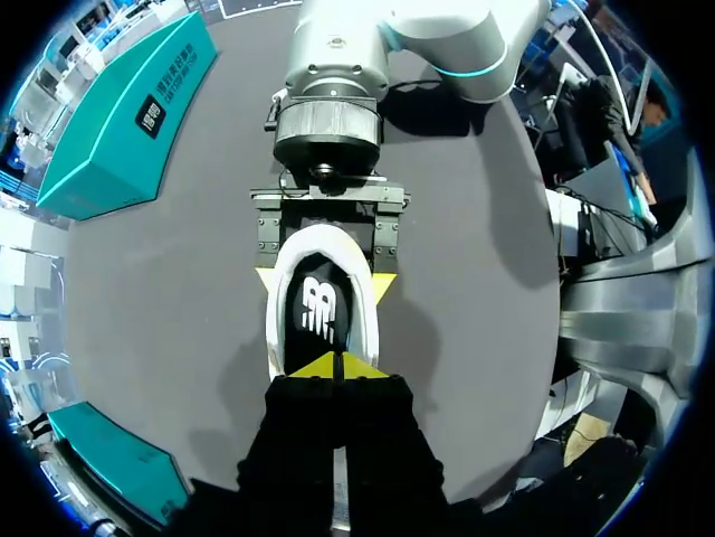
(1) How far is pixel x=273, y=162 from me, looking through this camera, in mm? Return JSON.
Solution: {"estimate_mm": 262}
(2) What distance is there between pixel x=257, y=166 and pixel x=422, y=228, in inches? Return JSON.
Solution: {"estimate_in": 8.5}
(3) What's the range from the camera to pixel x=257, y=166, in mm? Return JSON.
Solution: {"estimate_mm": 261}
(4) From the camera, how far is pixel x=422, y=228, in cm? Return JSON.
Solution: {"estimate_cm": 26.0}
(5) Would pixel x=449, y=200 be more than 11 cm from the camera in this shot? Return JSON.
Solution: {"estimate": true}
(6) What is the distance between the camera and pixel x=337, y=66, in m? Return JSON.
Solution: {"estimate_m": 0.136}
